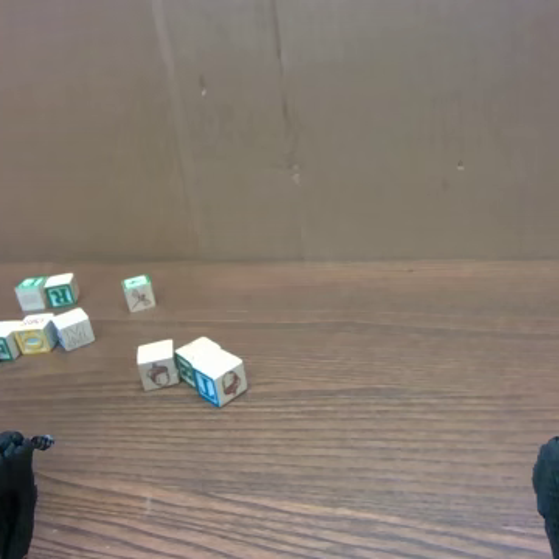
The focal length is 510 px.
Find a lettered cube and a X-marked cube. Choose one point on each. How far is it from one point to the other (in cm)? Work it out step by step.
Lettered cube: pixel (137, 286), depth ≈ 56.8 cm
X-marked cube: pixel (38, 328), depth ≈ 50.3 cm
Gap in the image plane ≈ 9.0 cm
Depth gap = 56.8 - 50.3 = 6.5 cm
Total distance = sqrt(gap in the image plane^2 + depth gap^2) = sqrt(9.0^2 + 6.5^2) = 11.1 cm
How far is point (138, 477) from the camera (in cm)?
34.7
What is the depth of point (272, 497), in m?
0.319
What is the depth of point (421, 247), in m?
0.614
